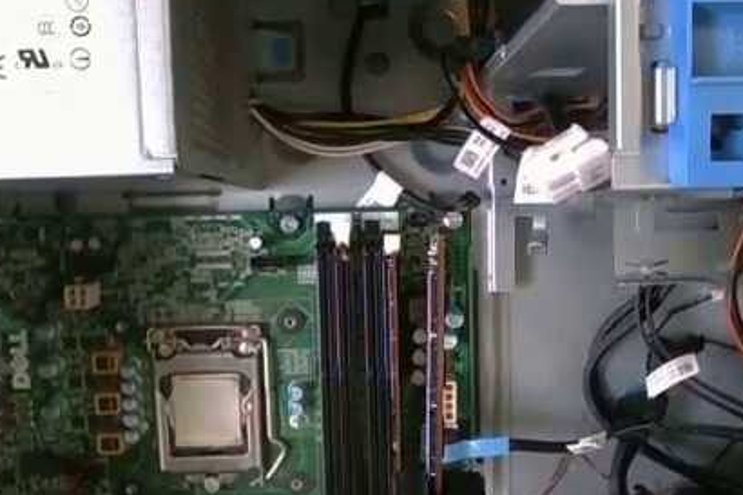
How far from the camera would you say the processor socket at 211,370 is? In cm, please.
31.6 cm
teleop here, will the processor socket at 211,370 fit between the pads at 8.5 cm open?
yep
